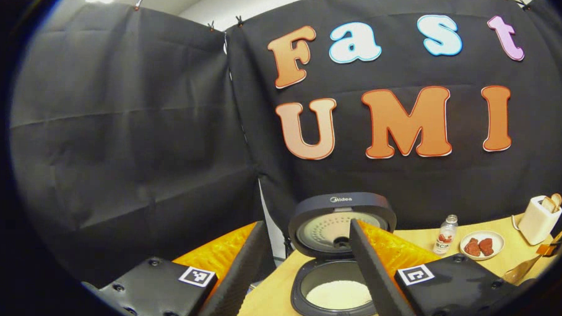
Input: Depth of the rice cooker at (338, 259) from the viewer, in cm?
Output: 46.3 centimetres
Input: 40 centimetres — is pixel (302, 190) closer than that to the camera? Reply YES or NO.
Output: NO
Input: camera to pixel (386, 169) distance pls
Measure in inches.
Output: 29.0 inches
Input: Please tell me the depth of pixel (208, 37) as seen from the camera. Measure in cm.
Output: 98.3 centimetres
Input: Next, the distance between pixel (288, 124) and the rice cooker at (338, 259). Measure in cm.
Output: 76.2 centimetres
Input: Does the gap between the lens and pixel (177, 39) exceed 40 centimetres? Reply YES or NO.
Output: YES
